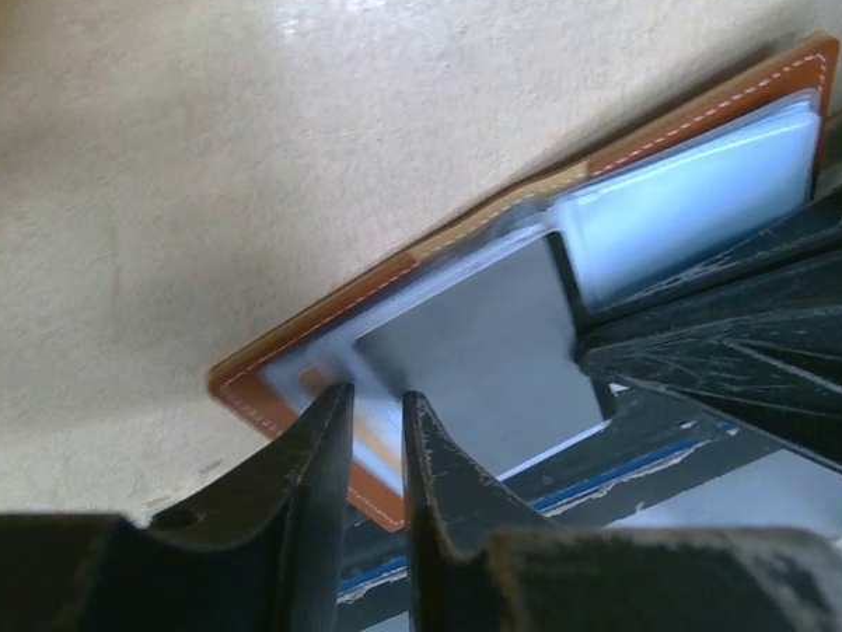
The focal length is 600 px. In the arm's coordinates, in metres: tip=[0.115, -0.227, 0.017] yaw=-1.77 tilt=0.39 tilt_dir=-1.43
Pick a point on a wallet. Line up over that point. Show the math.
Wallet: at (454, 323)
Spot straight below the gripper: (369, 383)
Offset right in the picture: about 0.022 m
Offset up in the picture: about 0.015 m
Picture right, in the arm's axes = (cos(yaw), sin(yaw)) = (cos(-1.77), sin(-1.77)) = (-0.198, -0.980)
Picture up, in the arm's axes = (-sin(yaw), cos(yaw)) = (0.980, -0.198)
Move = offset right * picture right + offset up * picture up = 0.022 * (-0.198, -0.980) + 0.015 * (0.980, -0.198) = (0.010, -0.025) m
Goal = tip + move = (0.115, -0.227) + (0.010, -0.025) = (0.125, -0.252) m
Length of the move = sqrt(0.010^2 + (-0.025)^2) = 0.027 m
Lined up already (within 0.02 m)? 0.027 >= 0.02, so no
